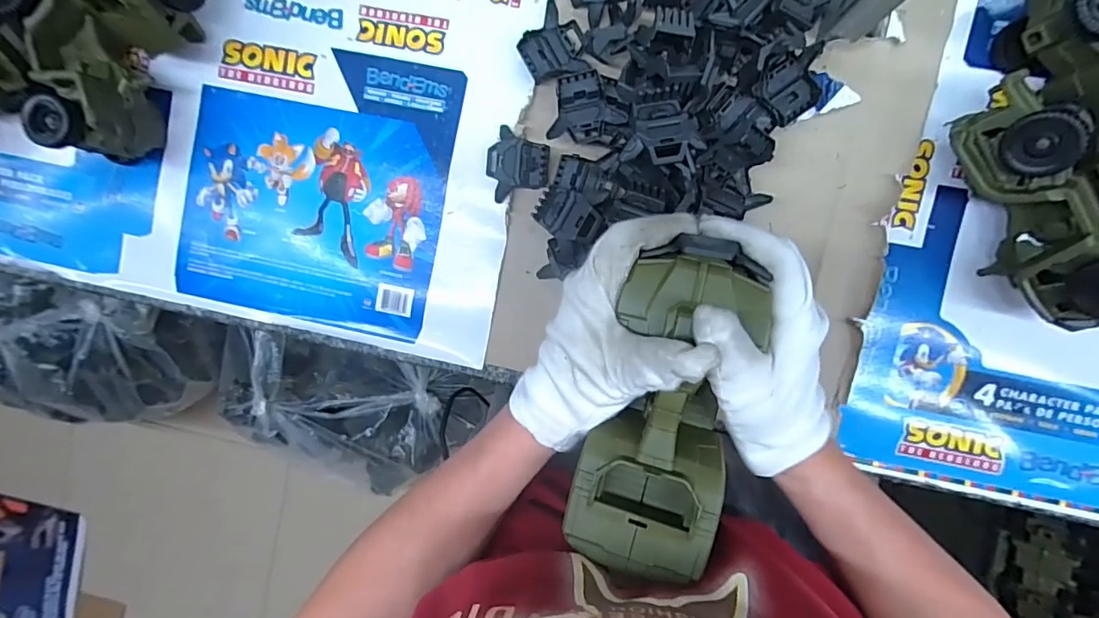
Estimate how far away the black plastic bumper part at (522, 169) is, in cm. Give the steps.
Endpoints: (503, 125), (503, 202)
Real span: about 7.1 cm
Span in pixels = 202 - 125 = 77 px
Focal length: about 500 px
Distance from the camera = focal length * real span / span in pixels = 500 * 7.1 / 77 = 46.1 cm
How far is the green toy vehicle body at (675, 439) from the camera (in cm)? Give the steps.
Endpoints: (714, 239), (629, 574)
Real span: about 19.6 cm
Span in pixels = sqrt((714 - 629)^2 + (574 - 239)^2) = 346 px
Distance from the camera = focal length * real span / span in pixels = 500 * 19.6 / 346 = 28.3 cm
